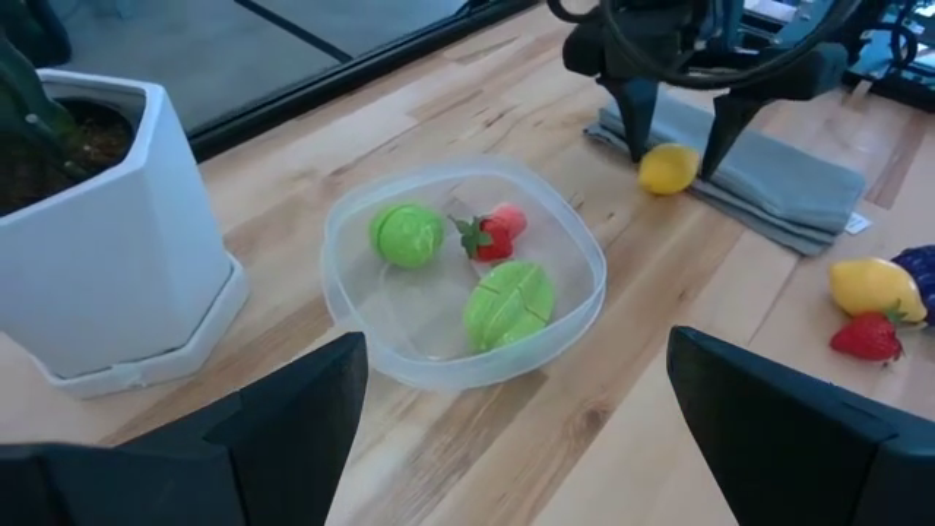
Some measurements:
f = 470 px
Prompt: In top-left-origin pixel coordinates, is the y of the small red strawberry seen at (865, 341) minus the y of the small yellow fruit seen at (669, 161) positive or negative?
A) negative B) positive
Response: B

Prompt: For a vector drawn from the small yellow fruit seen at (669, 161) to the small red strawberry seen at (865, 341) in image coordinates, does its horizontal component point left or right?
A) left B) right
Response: B

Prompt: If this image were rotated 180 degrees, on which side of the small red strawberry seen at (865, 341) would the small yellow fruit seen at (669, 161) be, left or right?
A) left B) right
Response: B

